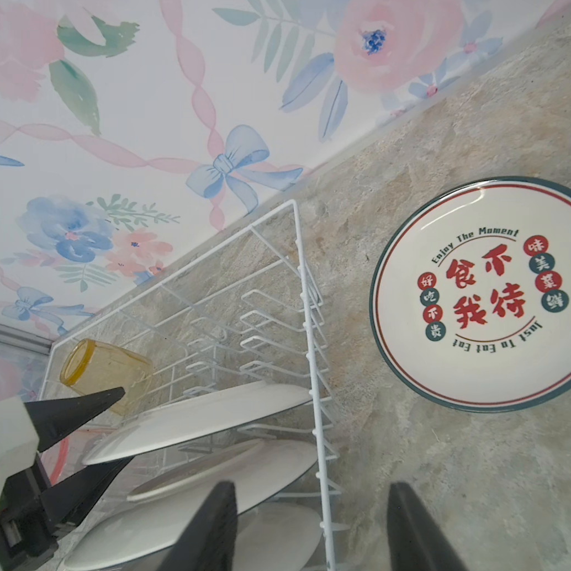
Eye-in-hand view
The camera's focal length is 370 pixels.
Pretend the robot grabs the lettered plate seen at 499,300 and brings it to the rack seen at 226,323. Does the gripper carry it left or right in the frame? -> left
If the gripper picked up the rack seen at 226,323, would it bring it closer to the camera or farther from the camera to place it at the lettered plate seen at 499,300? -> closer
